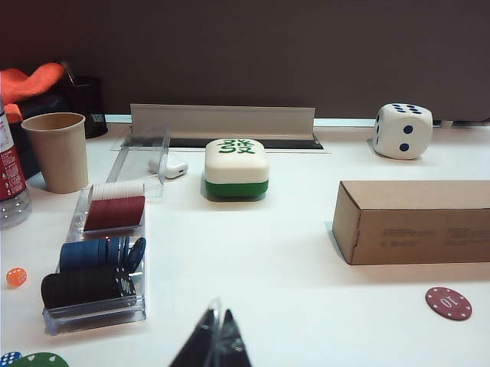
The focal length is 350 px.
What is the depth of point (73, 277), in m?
0.280
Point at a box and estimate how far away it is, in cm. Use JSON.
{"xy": [388, 222], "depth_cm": 34.4}
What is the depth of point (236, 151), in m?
0.467
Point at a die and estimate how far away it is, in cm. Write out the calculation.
Pixel: (402, 135)
Opposite edges: (399, 158), (406, 104)
Size in pixels = sqrt((406 - 399)^2 + (158 - 104)^2) = 54 px
Real size: about 9.9 cm
Depth = focal length * real size / size in pixels = 350 * 9.9 / 54 = 64.2 cm
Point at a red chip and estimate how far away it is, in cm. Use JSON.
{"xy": [442, 300], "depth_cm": 32.4}
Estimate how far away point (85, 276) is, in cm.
28.2
